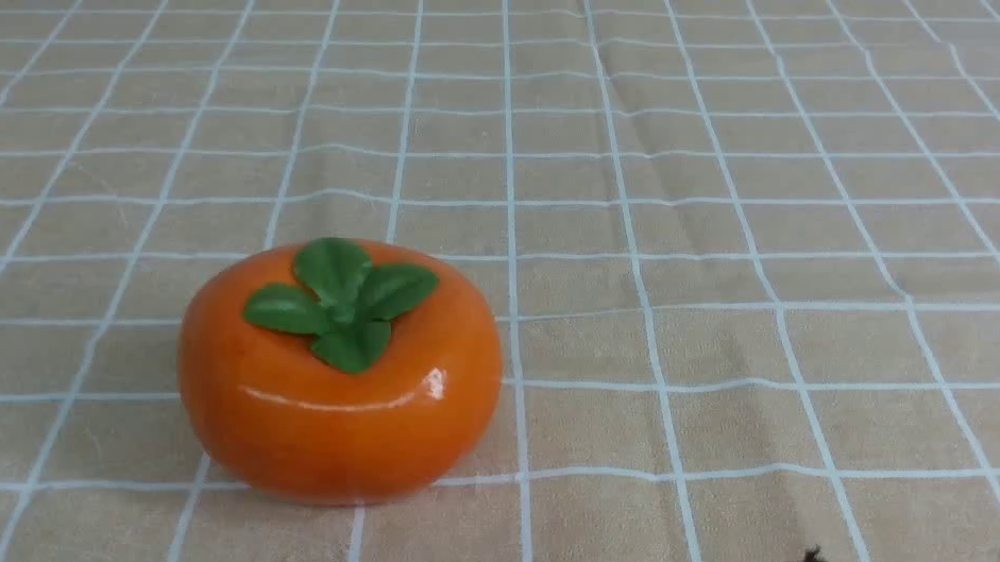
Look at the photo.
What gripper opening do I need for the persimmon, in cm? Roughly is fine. Roughly 9cm
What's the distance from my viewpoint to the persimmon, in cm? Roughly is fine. Roughly 25cm
